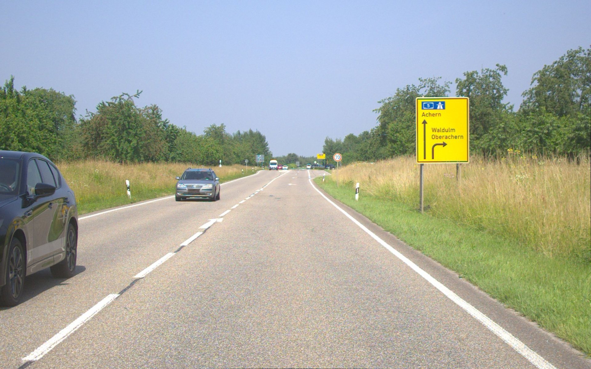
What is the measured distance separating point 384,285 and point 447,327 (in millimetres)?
3676

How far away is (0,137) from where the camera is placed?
203ft

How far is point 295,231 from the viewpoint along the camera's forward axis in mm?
25029

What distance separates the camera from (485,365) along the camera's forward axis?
8254 mm

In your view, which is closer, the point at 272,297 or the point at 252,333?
the point at 252,333

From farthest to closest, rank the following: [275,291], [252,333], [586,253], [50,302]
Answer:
[586,253] → [275,291] → [50,302] → [252,333]

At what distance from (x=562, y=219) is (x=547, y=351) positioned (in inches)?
432

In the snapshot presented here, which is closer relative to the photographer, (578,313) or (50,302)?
(578,313)

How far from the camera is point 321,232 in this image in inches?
965

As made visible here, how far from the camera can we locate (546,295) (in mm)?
11446

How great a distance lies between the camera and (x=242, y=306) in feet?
37.7

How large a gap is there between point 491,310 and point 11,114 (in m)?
56.0

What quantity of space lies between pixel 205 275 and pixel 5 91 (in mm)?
64135

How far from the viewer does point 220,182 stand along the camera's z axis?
46.7 meters

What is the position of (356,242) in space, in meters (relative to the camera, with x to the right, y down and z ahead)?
(1.29, 1.27, 21.76)

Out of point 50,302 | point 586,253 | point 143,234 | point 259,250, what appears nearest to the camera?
point 50,302

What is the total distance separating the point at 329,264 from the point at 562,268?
364 cm

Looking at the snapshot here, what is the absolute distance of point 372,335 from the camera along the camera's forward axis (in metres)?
9.60

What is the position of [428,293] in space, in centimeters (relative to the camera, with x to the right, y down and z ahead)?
(165, 137, 1287)

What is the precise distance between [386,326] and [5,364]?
3.75 metres

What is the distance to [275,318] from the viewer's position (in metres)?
10.6

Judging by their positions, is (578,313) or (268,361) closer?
(268,361)

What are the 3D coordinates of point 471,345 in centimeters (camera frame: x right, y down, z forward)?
(155, 142, 920)
